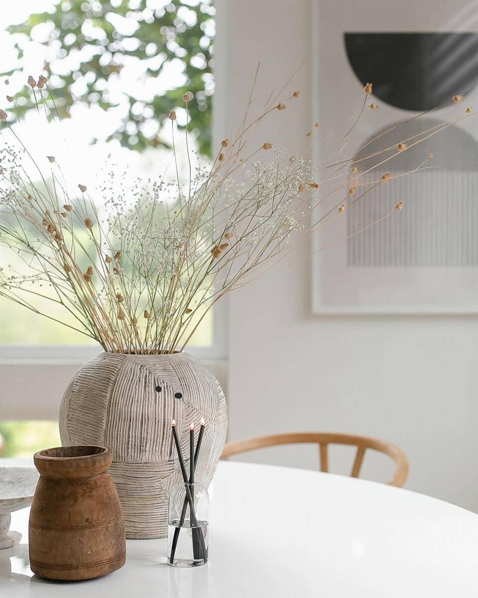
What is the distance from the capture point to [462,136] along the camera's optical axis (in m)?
2.29

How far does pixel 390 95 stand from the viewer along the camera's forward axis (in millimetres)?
2285

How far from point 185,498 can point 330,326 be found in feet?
4.89

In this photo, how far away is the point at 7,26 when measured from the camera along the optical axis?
262 centimetres

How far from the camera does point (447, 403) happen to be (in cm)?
233

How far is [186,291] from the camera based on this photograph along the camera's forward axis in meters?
1.06

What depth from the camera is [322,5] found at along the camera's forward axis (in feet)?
7.48

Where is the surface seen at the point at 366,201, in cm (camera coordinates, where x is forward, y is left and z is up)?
(228, -42, 32)

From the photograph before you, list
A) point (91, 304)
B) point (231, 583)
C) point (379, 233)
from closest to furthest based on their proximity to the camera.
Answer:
point (231, 583) → point (91, 304) → point (379, 233)

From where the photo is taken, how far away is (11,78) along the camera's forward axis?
2600 millimetres

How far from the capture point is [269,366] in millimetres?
2334

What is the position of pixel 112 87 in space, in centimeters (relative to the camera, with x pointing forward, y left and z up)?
(260, 48, 80)

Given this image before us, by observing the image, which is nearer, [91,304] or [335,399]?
[91,304]

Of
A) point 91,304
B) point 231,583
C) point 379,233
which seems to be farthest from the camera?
point 379,233

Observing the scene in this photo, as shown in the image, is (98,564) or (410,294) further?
(410,294)

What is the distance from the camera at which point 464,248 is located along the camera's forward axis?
7.54ft

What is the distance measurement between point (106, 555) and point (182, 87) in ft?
6.78

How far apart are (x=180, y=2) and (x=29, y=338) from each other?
1.38m

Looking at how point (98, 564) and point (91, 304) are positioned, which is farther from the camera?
point (91, 304)

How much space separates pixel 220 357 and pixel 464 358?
85cm

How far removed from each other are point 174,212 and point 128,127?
5.49 feet

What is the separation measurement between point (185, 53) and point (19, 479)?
6.32ft

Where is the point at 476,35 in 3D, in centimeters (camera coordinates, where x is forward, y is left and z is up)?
(228, -79, 87)
